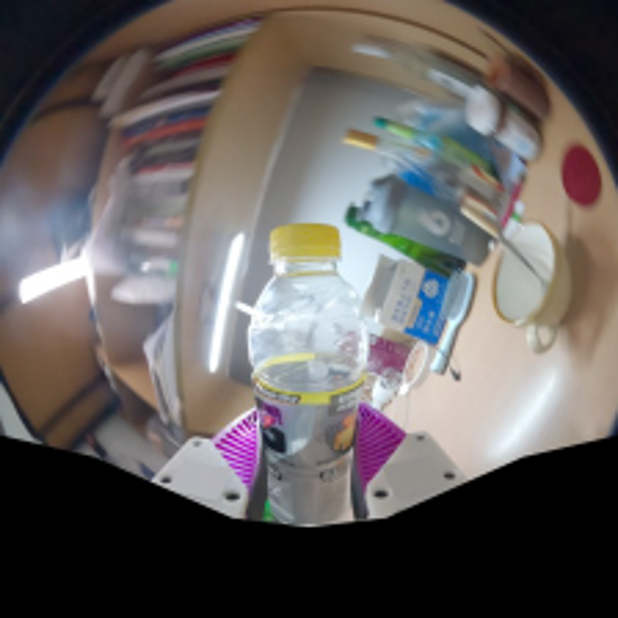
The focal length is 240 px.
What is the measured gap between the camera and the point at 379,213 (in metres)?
0.335

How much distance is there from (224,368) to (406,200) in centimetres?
67.6

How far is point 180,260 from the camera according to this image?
35.2 centimetres

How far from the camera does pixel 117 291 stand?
1.600ft

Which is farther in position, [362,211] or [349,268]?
[349,268]

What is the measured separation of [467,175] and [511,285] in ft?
0.734

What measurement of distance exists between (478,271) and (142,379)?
3.089 ft

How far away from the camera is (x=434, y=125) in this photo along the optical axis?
0.284 meters

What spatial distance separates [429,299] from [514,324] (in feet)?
0.914

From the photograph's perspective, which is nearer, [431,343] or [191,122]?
[191,122]

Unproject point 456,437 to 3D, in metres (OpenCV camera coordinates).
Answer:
(0.186, 0.165, 0.229)

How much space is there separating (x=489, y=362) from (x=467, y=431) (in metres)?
0.090

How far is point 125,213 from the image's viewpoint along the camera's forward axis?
40.3cm

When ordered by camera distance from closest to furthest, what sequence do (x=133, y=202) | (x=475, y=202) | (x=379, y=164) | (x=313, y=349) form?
(x=313, y=349) → (x=475, y=202) → (x=133, y=202) → (x=379, y=164)

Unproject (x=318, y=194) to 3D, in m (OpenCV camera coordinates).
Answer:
(0.023, -0.324, 0.638)

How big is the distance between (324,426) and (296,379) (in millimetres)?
25

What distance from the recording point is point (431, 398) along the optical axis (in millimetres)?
349

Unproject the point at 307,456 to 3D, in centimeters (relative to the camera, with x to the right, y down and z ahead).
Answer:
(-0.1, 6.9, 9.6)

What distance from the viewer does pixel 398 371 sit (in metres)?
0.531

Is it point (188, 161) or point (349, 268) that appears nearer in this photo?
point (188, 161)

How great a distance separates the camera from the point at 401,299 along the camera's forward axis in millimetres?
419

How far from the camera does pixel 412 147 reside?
28.7cm

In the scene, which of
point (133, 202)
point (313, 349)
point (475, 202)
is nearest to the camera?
point (313, 349)
